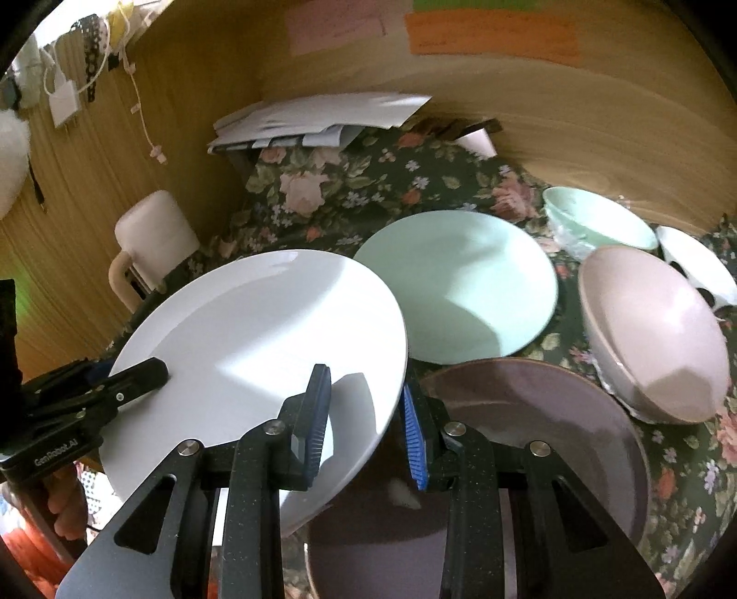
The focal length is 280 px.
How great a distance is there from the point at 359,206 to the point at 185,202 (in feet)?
0.744

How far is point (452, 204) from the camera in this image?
0.278m

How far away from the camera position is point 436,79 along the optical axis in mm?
261

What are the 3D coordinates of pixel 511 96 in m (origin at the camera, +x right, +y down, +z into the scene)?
(0.180, -0.249, 0.234)

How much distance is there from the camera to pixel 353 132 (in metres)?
0.231

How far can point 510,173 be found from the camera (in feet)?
0.836

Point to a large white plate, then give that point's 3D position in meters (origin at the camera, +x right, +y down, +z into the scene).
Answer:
(258, 331), at (-0.067, 0.017, 0.178)

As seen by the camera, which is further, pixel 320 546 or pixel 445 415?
pixel 320 546

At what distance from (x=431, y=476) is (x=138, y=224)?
0.306m

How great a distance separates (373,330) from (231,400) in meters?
0.091

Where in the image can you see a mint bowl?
(599, 221)

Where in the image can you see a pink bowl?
(654, 331)

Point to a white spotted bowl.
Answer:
(696, 262)

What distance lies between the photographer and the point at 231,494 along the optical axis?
5.1cm

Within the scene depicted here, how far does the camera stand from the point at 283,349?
16.4 centimetres

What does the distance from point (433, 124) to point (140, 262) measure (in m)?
0.374

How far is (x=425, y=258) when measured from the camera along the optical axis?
0.888 feet

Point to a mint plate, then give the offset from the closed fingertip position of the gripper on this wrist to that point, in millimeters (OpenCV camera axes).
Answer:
(461, 285), offset (87, -54, 108)

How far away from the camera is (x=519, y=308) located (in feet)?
0.661

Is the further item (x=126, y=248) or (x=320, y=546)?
(x=126, y=248)

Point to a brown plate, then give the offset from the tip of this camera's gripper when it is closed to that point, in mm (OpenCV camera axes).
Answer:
[560,411], offset (123, 29, 6)

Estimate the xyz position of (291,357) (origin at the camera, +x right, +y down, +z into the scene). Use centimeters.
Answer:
(-4.0, 3.0, 15.9)

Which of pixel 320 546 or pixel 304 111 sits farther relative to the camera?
pixel 304 111
